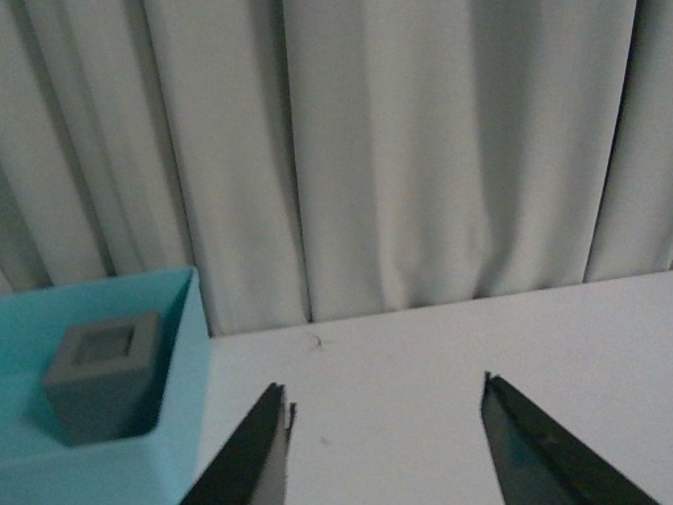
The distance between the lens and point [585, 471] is 7.2 centimeters.
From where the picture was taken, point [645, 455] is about 41.9 centimeters away.
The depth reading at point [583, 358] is 52.2 centimeters.
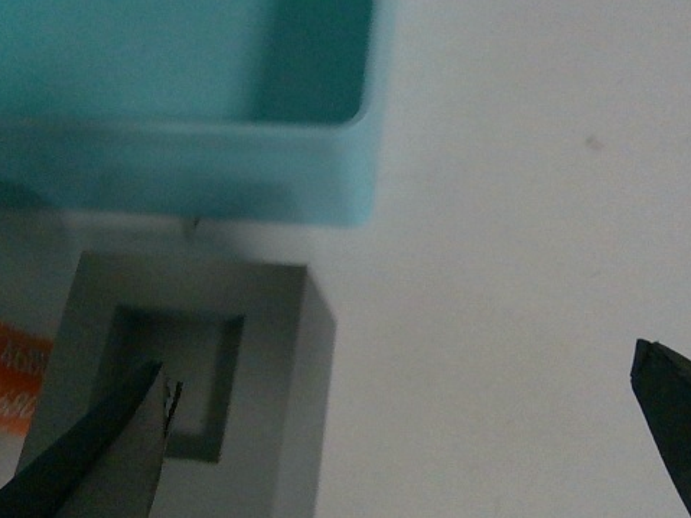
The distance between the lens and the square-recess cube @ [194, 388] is 21.3 centimeters.
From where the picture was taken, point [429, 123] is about 32.3 centimeters away.
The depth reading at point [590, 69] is 32.5 centimeters.
